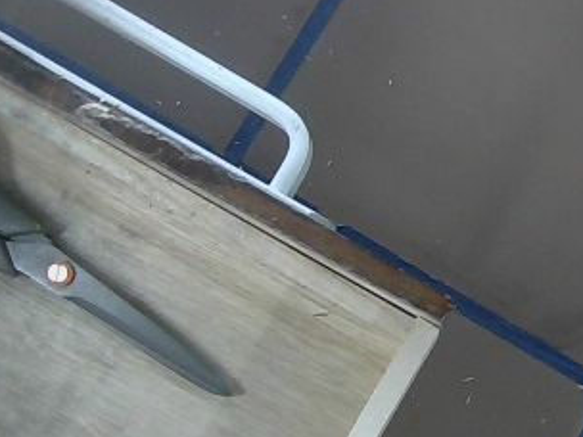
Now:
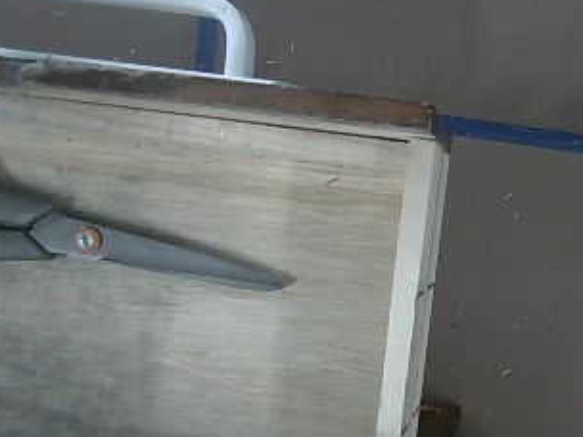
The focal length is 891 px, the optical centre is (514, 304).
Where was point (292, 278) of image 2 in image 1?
[241, 390]
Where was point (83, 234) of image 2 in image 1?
[58, 266]
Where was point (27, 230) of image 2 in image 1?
[5, 240]
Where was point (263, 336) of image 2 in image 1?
[187, 434]
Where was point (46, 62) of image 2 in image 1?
[113, 108]
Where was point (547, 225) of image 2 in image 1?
[494, 420]
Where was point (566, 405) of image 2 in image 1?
out of view
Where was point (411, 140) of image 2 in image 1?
[418, 318]
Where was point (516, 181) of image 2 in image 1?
[482, 368]
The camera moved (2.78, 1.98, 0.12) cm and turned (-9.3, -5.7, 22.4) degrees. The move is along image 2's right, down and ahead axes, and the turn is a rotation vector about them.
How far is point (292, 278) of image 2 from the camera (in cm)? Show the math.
Same point in image 1: (241, 390)
Lens distortion: small
Corrected for the turn = (241, 390) rotated by (9.3, 5.7, -22.4) degrees = (360, 326)
Parallax in x = 360 − 292 = 68 px
Pixels from centre = 360 − 514 = -154 px
Depth = (focal length × move right − pixels from centre × move ahead) / parallax = (891 × 2.78 − (-154) × 0.12) / 68 = (2476.98 − (-18.48)) / 68 = 2495.46 / 68 = 36.7 cm
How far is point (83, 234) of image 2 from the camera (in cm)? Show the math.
Same point in image 1: (58, 266)
Lens distortion: small
Corrected for the turn = (58, 266) rotated by (9.3, 5.7, -22.4) degrees = (153, 282)
Parallax in x = 153 − 83 = 70 px
Pixels from centre = 153 − 514 = -361 px
Depth = (focal length × move right − pixels from centre × move ahead) / parallax = (891 × 2.78 − (-361) × 0.12) / 70 = (2476.98 − (-43.32)) / 70 = 2520.3 / 70 = 36.0 cm
